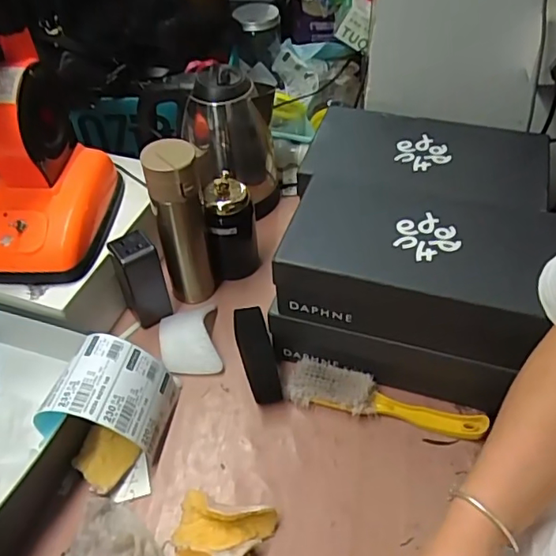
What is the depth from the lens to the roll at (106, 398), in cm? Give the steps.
Edges: (57, 380), (167, 423)
True size across the line of sight ~ 13.8 cm
Size in the image = sqrt((167 - 57)**2 + (423 - 380)**2) = 118 px
Focal length ~ 550 px
Depth = focal length * true size / size in the image = 550 * 13.8 / 118 = 64.3 cm
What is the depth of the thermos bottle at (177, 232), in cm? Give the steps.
Edges: (166, 138), (191, 305)
True size across the line of sight ~ 22.0 cm
Size in the image = sqrt((191 - 166)**2 + (305 - 138)**2) = 169 px
Depth = focal length * true size / size in the image = 550 * 22.0 / 169 = 71.6 cm
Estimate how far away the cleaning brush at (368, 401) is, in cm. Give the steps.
Edges: (287, 377), (486, 433)
True size across the line of sight ~ 25.0 cm
Size in the image = sqrt((486 - 287)**2 + (433 - 377)**2) = 207 px
Depth = focal length * true size / size in the image = 550 * 25.0 / 207 = 66.4 cm
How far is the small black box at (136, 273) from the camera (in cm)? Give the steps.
Edges: (127, 232), (156, 324)
True size across the line of sight ~ 12.9 cm
Size in the image = sqrt((156 - 127)**2 + (324 - 232)**2) = 96 px
Depth = focal length * true size / size in the image = 550 * 12.9 / 96 = 73.9 cm
